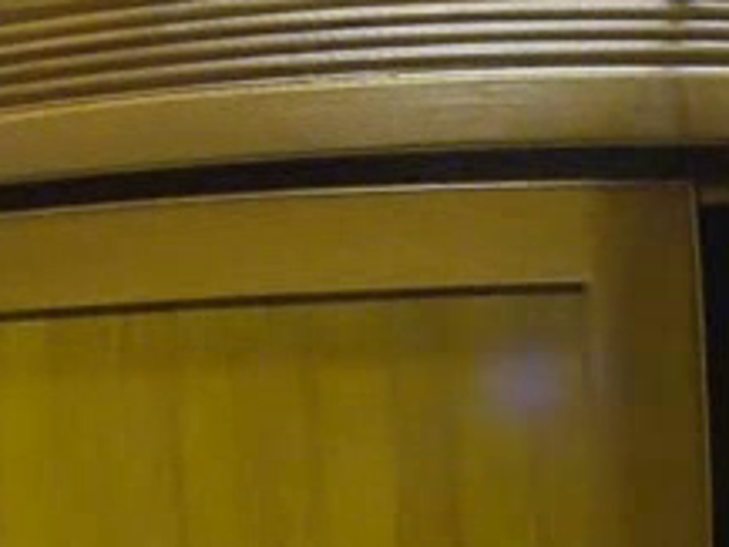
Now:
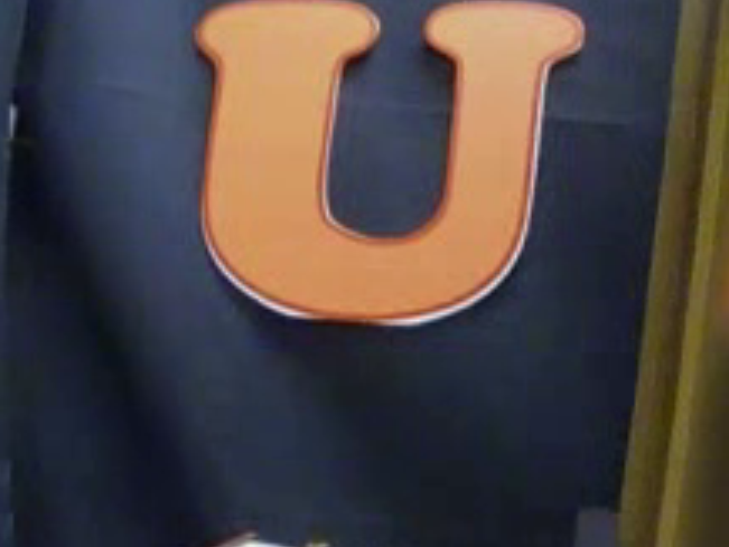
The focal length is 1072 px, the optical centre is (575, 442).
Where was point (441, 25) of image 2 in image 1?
out of view
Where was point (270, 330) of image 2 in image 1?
out of view
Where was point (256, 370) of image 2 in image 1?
out of view
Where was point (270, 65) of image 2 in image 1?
out of view
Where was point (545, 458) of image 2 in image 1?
out of view
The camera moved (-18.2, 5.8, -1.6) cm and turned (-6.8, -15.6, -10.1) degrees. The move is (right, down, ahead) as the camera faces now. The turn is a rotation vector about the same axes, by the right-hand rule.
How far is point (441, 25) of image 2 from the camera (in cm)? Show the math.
Same point in image 1: out of view, so can't triangulate
Depth: about 74.7 cm
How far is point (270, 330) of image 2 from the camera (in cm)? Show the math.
Same point in image 1: out of view, so can't triangulate
Depth: about 80.7 cm
